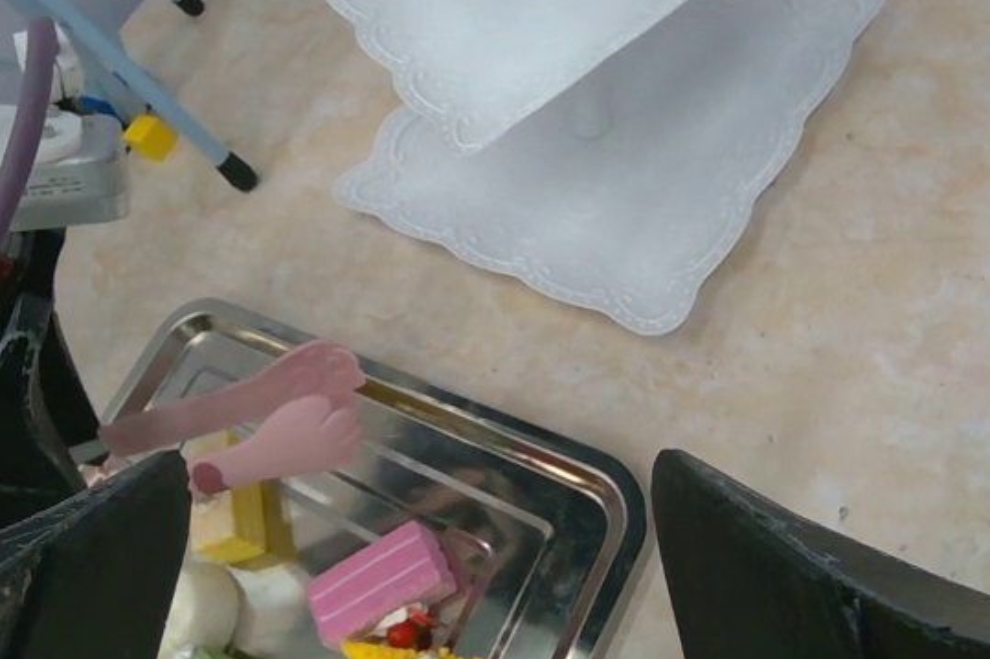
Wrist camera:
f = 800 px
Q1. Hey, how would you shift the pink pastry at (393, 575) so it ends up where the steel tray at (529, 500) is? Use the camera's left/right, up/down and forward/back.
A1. Right: 66mm; up: 32mm; forward: 20mm

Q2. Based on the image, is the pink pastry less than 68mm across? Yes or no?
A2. Yes

